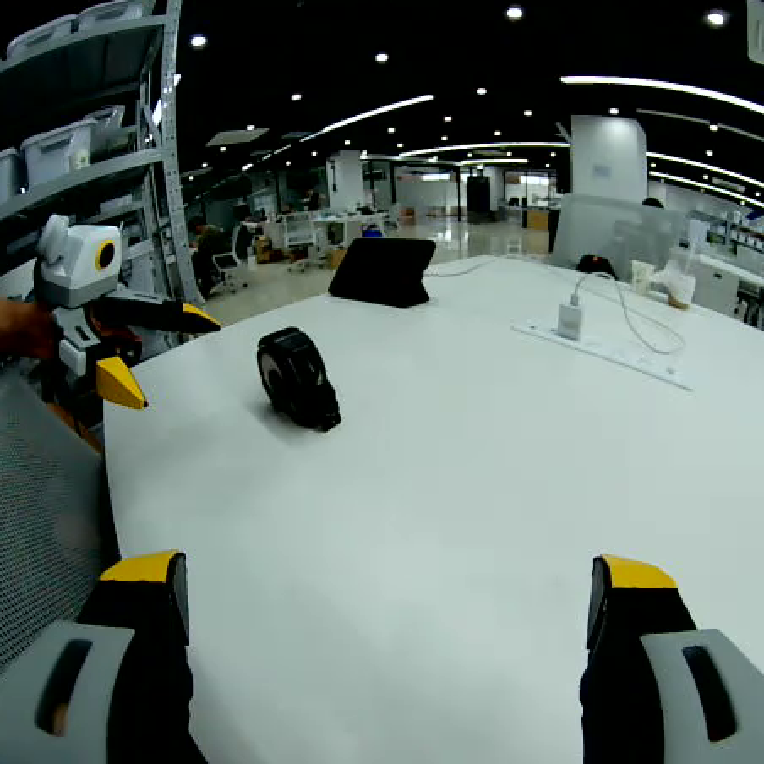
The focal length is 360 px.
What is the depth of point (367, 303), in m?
0.697
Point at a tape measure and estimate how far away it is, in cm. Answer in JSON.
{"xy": [296, 384], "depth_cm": 32.9}
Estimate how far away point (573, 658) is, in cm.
13.4
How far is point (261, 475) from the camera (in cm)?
28.6
